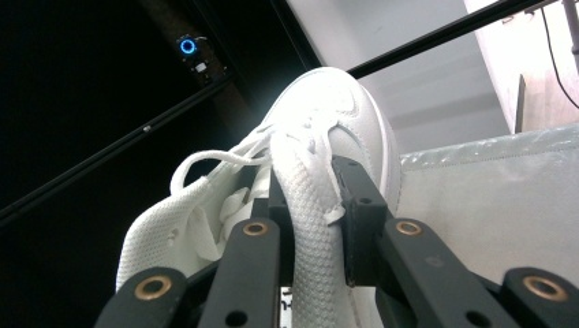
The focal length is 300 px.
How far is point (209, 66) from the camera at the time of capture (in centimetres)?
132.4

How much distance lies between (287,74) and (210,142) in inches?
17.99

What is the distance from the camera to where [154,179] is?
114.6 centimetres

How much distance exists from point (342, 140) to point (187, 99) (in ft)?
3.98

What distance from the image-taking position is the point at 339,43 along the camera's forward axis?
1.59 m

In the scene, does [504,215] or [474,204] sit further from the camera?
[474,204]

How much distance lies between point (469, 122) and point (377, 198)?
1.69 meters

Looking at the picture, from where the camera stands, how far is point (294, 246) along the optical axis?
83 mm

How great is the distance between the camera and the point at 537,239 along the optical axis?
180 millimetres

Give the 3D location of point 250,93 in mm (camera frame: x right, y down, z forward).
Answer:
(-179, -329, 1406)

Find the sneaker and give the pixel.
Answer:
(342, 108)

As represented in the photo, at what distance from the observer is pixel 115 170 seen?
104.6 cm

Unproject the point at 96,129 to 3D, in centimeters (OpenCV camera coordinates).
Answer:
(-66.1, -11.7, 101.5)

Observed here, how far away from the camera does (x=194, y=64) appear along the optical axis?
129.1 centimetres

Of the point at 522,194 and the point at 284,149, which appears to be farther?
the point at 522,194

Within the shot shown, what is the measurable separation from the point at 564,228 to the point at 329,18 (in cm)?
158.5

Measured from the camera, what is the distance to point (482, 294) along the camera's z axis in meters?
0.05

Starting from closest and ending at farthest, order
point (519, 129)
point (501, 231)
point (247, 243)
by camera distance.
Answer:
1. point (247, 243)
2. point (501, 231)
3. point (519, 129)
